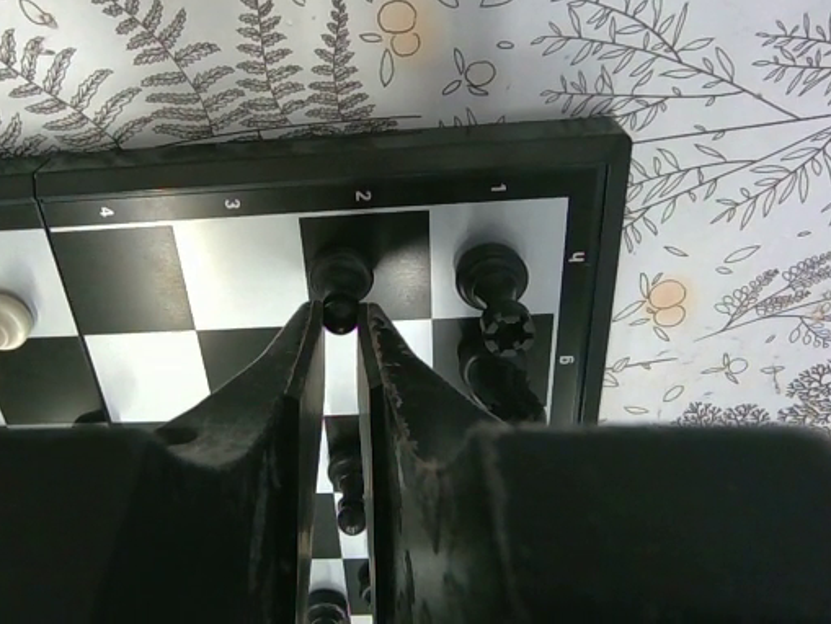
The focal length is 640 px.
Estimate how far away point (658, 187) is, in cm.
16.6
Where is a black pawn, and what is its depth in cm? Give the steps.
Position in the image: (340, 273)
Edges: (341, 249), (341, 334)
Span in pixels = 334 - 249 = 85 px
True span ~ 2.1 cm
Depth = focal length * true span / span in pixels = 640 * 2.1 / 85 = 15.8 cm
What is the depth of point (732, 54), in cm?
15.0
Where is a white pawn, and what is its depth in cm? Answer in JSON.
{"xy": [2, 322], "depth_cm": 16.5}
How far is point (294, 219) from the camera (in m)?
0.156
